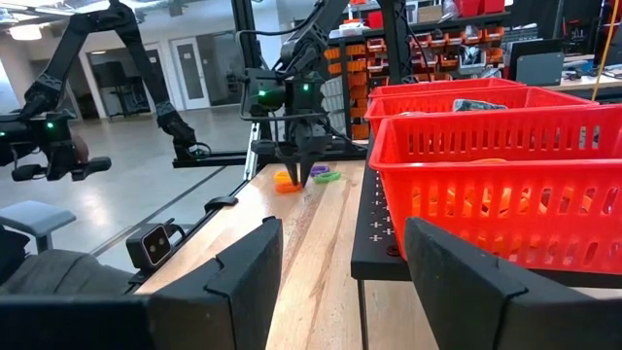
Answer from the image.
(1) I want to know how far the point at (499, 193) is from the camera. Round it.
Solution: 6 inches
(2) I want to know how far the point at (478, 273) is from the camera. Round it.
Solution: 3 inches
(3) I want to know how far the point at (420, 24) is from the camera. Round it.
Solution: 87 inches
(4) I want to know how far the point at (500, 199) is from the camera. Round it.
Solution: 6 inches
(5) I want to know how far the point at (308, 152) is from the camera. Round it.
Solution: 23 inches
